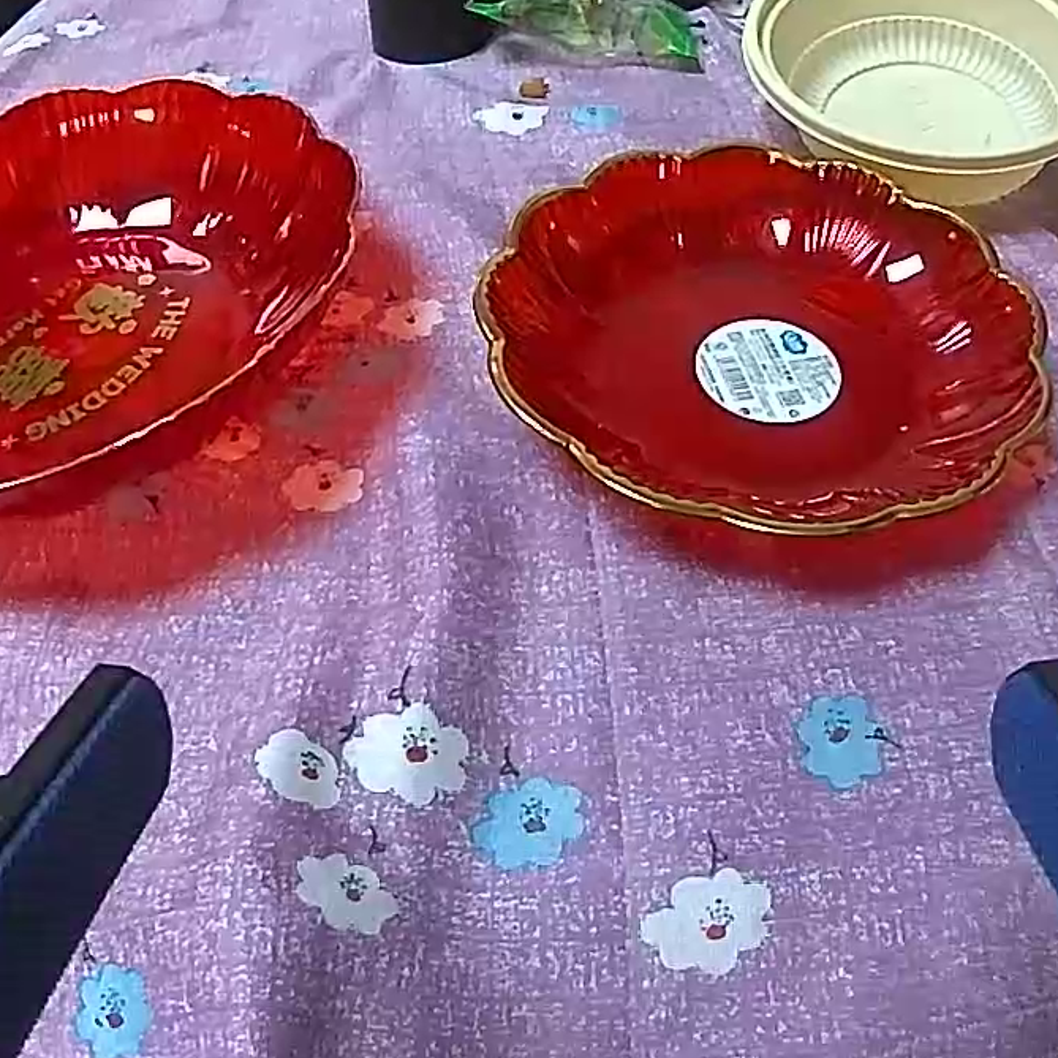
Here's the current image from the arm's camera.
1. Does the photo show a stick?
No
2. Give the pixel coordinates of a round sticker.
column 761, row 336
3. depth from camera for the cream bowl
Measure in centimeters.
39.4cm
